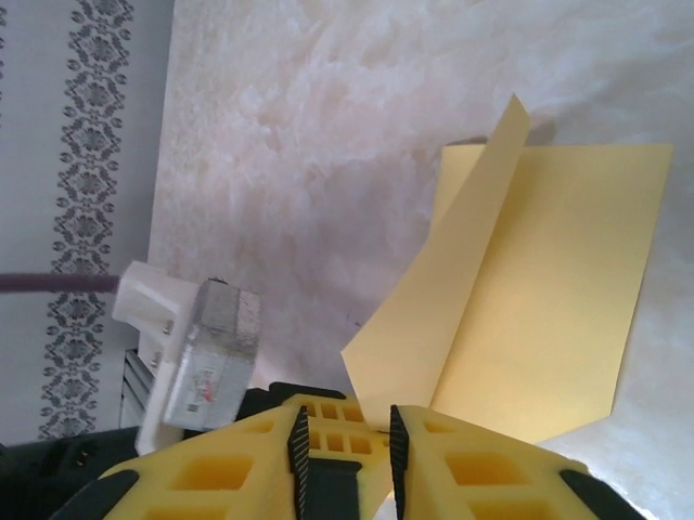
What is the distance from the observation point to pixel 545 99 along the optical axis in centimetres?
17.3

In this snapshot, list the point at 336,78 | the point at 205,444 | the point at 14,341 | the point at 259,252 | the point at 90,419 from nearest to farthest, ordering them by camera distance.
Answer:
the point at 205,444 < the point at 336,78 < the point at 259,252 < the point at 14,341 < the point at 90,419

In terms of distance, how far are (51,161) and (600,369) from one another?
64.3cm

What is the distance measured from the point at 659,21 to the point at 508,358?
13.4 centimetres

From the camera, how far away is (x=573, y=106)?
0.17 metres

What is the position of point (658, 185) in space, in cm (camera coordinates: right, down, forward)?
(10.5, -2.7, 14.3)

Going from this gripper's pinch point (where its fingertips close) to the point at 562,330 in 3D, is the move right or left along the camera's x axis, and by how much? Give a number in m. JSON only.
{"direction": "right", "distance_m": 0.083}

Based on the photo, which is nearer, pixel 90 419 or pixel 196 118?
pixel 196 118

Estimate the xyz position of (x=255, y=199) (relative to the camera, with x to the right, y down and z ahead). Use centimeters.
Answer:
(-7.7, -5.4, 35.8)

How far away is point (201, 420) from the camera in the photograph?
145 millimetres

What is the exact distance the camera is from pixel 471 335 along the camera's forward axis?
195 millimetres

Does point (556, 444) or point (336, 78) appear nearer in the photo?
point (556, 444)

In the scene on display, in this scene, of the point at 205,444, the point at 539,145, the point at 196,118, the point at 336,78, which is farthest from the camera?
the point at 196,118

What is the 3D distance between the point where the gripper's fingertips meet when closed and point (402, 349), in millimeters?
80

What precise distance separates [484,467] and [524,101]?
6.27 inches

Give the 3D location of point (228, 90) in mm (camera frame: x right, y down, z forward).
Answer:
(-115, -169, 410)

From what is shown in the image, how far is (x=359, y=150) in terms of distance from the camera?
0.854 feet

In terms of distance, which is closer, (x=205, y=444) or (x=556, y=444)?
(x=205, y=444)

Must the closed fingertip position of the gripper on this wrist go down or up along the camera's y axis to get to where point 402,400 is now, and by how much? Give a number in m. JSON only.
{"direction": "down", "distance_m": 0.023}

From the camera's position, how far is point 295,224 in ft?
1.02

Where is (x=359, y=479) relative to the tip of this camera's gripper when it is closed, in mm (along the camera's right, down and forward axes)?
(4, 52, 80)

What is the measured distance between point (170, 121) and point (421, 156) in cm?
42.9

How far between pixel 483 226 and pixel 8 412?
0.68 meters

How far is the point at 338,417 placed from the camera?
199mm

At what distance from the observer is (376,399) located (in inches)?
7.01

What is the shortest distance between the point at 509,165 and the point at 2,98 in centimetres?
61.1

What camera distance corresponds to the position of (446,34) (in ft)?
0.70
